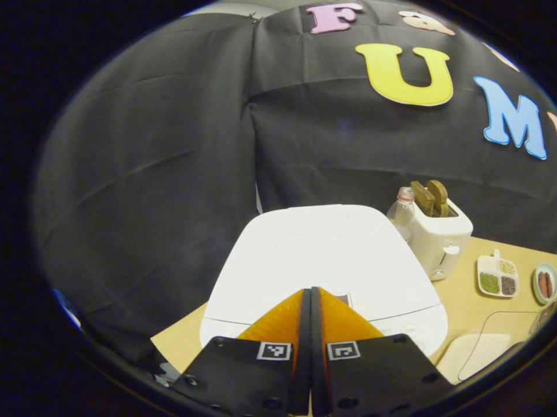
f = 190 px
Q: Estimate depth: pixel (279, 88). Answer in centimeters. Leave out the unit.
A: 64.8
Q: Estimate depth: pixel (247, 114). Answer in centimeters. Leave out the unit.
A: 75.4
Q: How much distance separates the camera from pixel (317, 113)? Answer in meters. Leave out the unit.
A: 0.624
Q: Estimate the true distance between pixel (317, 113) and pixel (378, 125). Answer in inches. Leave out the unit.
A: 9.5
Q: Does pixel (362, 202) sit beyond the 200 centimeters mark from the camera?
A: no
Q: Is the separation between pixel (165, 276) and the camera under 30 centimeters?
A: no
